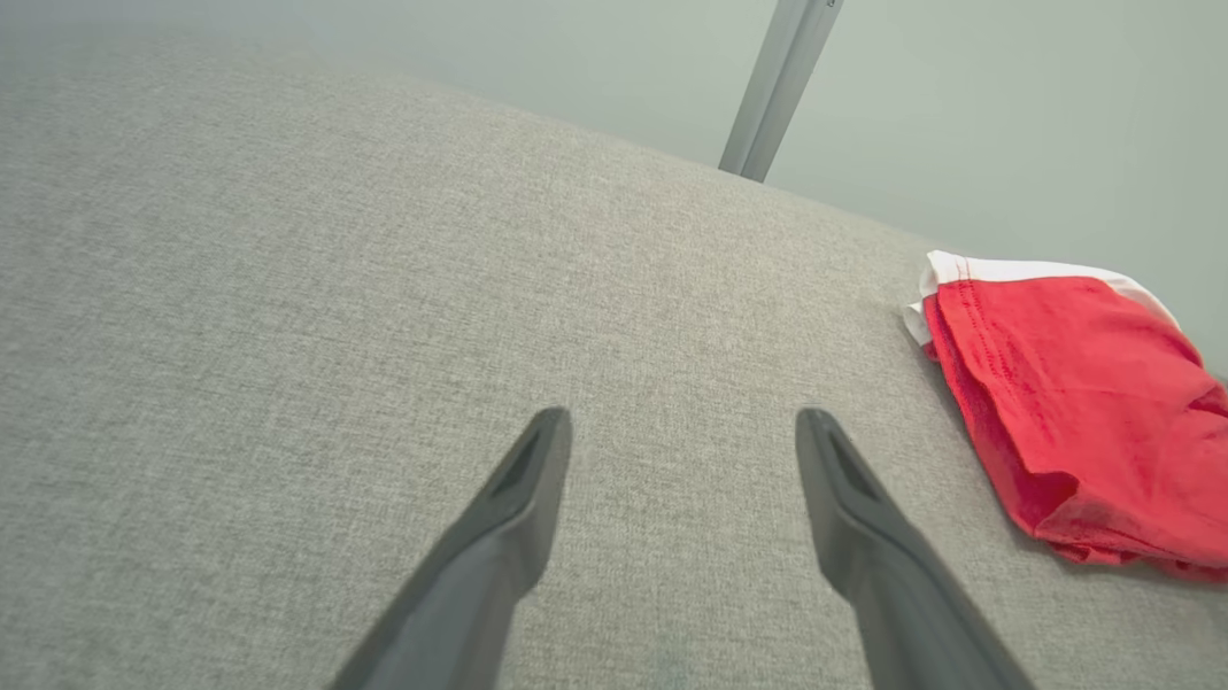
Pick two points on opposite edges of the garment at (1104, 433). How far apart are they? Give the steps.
Real size ≈ 16.8 cm
Opposite edges: (988, 261), (1202, 579)
Size in the image = √((1202 − 988)² + (579 − 261)²) = 383 px
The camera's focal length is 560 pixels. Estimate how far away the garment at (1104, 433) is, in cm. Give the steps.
Distance from the camera = focal length × real size / size in the image = 560 × 16.8 / 383 = 24.6 cm
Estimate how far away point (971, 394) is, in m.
0.247
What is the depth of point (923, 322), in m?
0.289
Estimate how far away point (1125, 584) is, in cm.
21.6
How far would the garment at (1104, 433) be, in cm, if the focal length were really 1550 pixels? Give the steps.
Distance from the camera = focal length × real size / size in the image = 1550 × 16.8 / 383 = 68.0 cm
